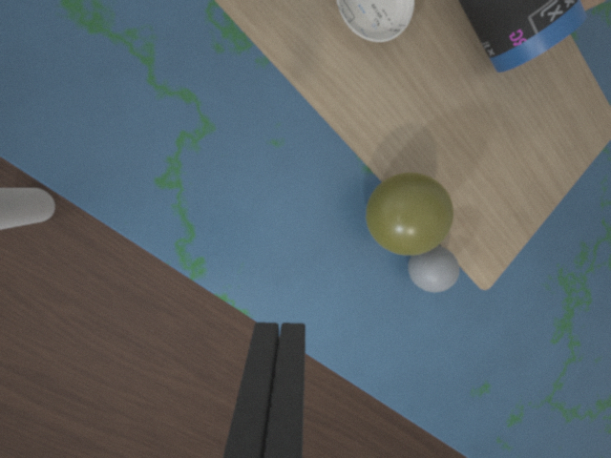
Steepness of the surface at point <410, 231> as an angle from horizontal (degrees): 35°
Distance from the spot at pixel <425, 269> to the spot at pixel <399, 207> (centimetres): 7.5cm
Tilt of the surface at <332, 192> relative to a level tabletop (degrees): 0°
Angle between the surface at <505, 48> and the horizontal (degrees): 86°
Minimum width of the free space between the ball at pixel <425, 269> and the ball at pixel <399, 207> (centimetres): 1.1cm
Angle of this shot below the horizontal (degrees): 73°
